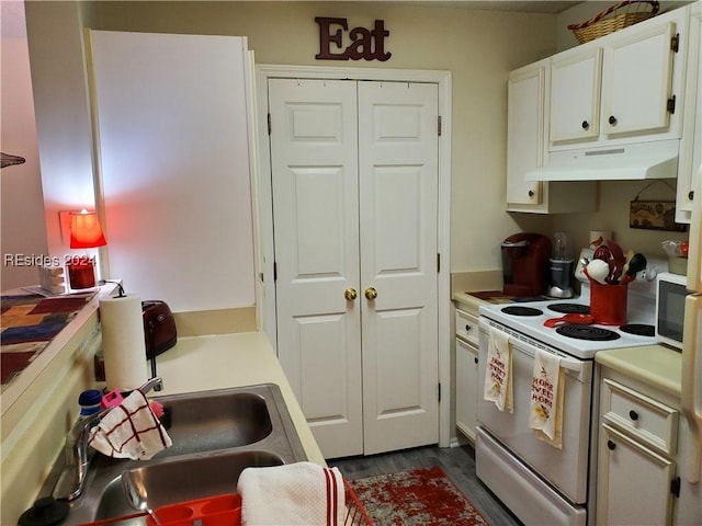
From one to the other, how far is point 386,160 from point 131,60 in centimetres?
143

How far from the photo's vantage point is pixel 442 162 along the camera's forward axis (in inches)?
124

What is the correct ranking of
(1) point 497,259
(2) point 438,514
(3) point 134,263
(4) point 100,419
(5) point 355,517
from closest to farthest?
(5) point 355,517 → (4) point 100,419 → (3) point 134,263 → (2) point 438,514 → (1) point 497,259

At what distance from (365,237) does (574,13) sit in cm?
169

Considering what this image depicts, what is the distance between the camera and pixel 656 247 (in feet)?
8.43

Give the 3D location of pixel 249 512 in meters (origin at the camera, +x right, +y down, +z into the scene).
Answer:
(-0.17, 0.41, 0.92)

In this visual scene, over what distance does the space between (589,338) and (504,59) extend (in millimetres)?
1743

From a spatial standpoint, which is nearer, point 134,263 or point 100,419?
point 100,419

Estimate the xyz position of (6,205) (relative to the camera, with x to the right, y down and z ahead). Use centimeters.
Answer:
(-114, -19, 182)

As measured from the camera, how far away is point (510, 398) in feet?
8.25

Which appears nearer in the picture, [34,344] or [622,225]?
[34,344]

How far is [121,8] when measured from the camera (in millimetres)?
2609

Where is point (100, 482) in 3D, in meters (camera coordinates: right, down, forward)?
(-0.55, 0.48, 1.21)

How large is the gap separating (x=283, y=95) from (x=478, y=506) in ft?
7.53

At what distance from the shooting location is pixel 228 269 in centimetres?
231

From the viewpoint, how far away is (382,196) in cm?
310

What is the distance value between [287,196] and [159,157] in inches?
34.6

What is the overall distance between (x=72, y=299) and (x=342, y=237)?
5.31 feet

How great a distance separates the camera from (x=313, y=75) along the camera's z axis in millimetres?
2885

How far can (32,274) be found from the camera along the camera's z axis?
1.85m

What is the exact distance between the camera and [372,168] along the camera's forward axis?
3055 millimetres

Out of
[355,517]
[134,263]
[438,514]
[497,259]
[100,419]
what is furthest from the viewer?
[497,259]

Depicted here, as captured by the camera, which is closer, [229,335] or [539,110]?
[229,335]
